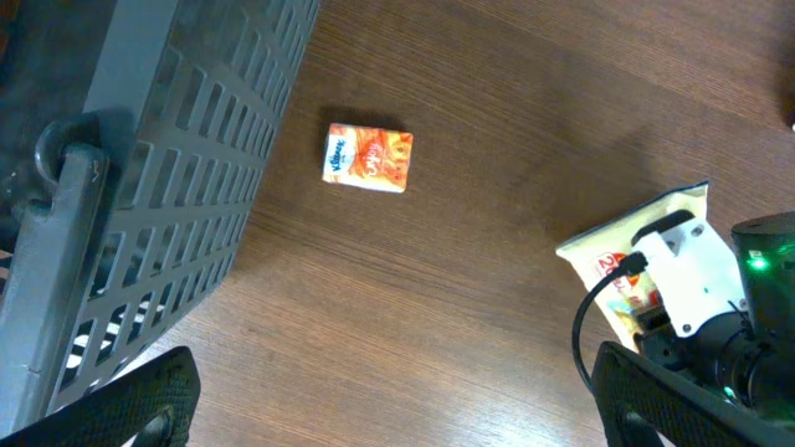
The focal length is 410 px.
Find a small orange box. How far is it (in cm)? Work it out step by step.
Pixel: (368, 153)
Edge pixels: (326, 152), (409, 163)
Size in pixels = √((409 - 326)² + (163 - 152)²) = 84 px
Physical size ≈ 7.4 cm
Depth = focal length · physical size / size in pixels = 410 · 7.4 / 84 = 36.1 cm
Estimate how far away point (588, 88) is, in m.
0.384
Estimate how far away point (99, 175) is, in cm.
10.6
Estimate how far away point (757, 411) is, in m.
0.222
